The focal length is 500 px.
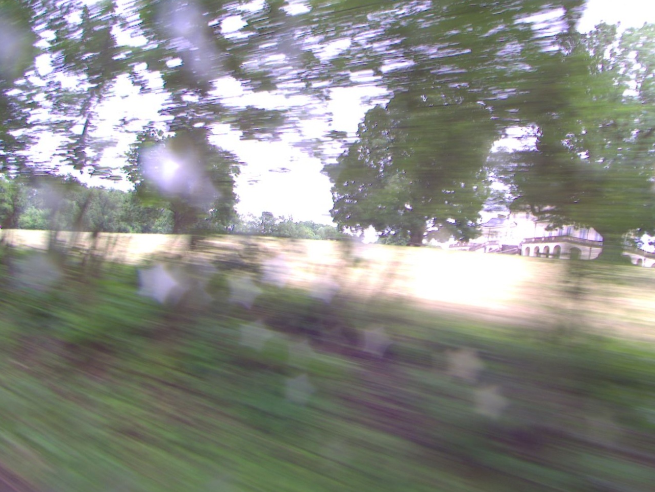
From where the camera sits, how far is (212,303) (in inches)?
291

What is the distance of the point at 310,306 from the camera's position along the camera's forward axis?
7686mm

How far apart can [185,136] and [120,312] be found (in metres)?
2.60

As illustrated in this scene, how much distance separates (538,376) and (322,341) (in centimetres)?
366

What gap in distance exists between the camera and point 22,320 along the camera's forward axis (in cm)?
813

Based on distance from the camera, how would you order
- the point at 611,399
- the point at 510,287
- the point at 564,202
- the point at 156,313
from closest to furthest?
1. the point at 564,202
2. the point at 611,399
3. the point at 156,313
4. the point at 510,287

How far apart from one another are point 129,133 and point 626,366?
11.3 meters

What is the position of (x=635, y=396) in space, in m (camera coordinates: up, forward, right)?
(-1.51, 4.84, 3.22)

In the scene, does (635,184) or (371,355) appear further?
(371,355)

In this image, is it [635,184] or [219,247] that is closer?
[635,184]

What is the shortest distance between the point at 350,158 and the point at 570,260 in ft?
19.5

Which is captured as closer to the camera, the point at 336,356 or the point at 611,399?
the point at 611,399

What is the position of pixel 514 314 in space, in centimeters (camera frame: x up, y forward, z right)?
(-132, 977, 380)

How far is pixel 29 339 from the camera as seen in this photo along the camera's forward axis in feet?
25.3

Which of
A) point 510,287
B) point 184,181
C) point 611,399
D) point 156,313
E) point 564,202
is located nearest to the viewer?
point 564,202

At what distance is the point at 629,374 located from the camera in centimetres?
489

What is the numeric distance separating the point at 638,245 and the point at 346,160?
6.38 metres

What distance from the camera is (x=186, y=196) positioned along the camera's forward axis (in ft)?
19.3

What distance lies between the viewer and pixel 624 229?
538cm

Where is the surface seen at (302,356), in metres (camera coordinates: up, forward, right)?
(-1.15, 5.43, -0.26)

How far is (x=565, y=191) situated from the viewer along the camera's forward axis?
363cm

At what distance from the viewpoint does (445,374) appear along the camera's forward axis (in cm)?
568

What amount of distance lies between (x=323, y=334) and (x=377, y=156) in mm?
2496
